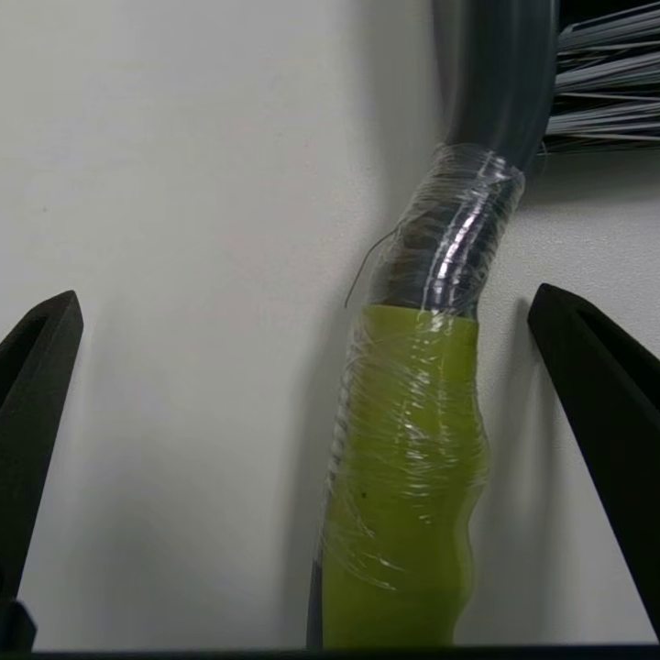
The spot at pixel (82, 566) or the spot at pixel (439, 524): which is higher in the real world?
The spot at pixel (439, 524)
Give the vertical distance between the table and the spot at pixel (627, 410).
Approximately 1.3 inches
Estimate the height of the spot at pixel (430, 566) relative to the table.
Approximately 1.0 inches
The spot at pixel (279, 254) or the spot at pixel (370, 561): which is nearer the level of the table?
The spot at pixel (279, 254)
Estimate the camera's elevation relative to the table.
Approximately 5.0 inches
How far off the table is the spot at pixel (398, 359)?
Approximately 1.0 inches
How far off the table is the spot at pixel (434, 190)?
Approximately 0.9 inches
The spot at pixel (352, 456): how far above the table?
Approximately 0.9 inches
